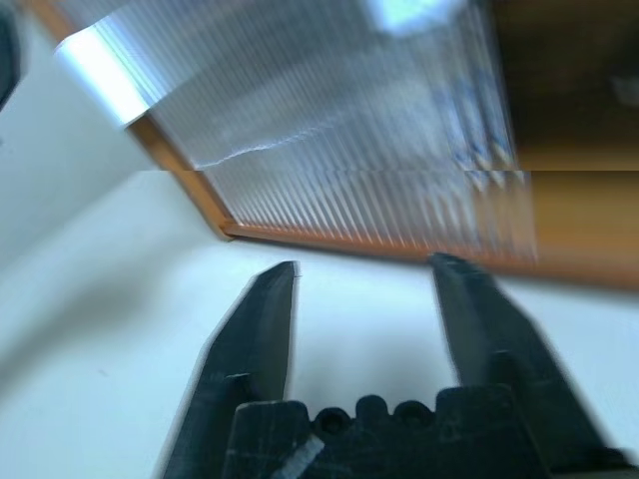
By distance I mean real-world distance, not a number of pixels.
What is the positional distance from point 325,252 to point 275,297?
163 millimetres

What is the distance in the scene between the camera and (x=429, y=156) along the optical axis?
0.17 metres

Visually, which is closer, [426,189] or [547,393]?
[547,393]

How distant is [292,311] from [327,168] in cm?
12.2

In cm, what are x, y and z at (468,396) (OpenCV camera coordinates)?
(2.4, 2.4, 6.1)

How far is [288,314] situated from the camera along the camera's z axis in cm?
9.5

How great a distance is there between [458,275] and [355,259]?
142mm

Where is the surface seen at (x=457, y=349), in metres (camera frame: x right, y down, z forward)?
(0.031, 0.025, 0.087)

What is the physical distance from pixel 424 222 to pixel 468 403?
5.69 inches

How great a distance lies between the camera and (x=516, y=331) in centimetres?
7.4

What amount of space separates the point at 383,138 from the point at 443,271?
3.85 inches

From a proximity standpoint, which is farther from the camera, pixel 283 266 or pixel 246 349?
pixel 283 266

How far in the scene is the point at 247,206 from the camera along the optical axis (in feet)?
0.89

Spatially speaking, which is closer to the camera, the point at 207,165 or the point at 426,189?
the point at 426,189

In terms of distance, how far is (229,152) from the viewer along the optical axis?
0.791 feet

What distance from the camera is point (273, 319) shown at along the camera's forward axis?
81mm

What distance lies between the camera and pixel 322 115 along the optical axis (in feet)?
0.62

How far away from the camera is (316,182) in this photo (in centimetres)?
22.0

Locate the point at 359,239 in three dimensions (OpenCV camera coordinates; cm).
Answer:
(2.5, 0.0, 22.9)

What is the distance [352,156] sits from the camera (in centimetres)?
19.5

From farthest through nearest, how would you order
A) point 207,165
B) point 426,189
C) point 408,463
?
1. point 207,165
2. point 426,189
3. point 408,463

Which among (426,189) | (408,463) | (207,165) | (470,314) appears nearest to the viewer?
(408,463)

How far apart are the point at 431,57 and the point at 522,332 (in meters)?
0.11
